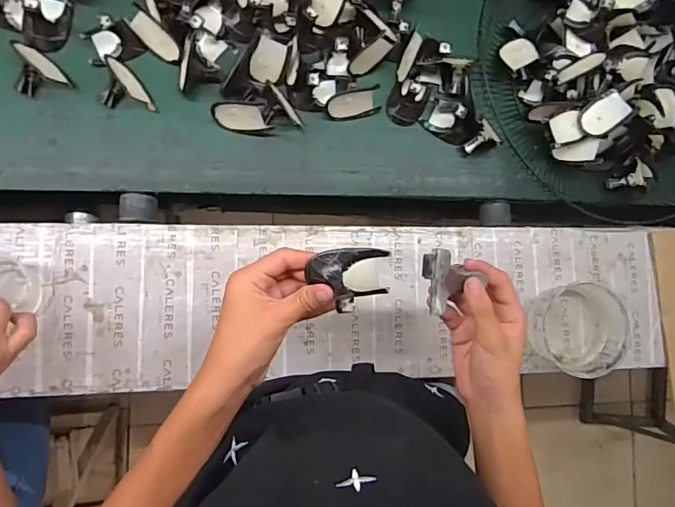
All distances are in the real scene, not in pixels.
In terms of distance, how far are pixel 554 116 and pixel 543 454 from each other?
4.343 ft

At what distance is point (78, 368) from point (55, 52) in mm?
382

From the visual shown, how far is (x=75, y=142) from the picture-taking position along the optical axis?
1.912 feet

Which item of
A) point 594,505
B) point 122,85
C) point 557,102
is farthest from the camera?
point 594,505

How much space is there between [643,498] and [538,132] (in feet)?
4.819

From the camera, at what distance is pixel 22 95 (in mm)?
576

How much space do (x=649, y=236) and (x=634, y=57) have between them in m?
0.247

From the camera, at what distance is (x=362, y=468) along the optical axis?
1.112 ft

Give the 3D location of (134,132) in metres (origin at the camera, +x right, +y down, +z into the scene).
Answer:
(-0.249, -0.148, 0.588)

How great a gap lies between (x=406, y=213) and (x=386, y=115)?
0.195m

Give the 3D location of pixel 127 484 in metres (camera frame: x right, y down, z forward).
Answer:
(-0.165, 0.183, 0.373)

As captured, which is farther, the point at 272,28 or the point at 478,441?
the point at 272,28

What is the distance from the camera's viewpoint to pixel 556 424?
1.484 metres

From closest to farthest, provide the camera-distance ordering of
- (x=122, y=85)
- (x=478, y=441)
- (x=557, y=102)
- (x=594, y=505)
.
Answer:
(x=478, y=441) < (x=122, y=85) < (x=557, y=102) < (x=594, y=505)

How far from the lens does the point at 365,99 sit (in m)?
0.588

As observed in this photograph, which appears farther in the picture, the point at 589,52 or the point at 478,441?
the point at 589,52

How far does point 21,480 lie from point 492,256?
0.739m

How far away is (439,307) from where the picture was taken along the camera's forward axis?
414 millimetres

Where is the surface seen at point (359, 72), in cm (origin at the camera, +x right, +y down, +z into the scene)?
(3.2, -23.7, 60.8)

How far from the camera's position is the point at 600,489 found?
147.0cm

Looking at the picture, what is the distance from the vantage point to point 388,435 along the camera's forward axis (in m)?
0.383

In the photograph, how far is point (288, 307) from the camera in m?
0.387

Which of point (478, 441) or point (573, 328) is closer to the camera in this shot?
point (478, 441)
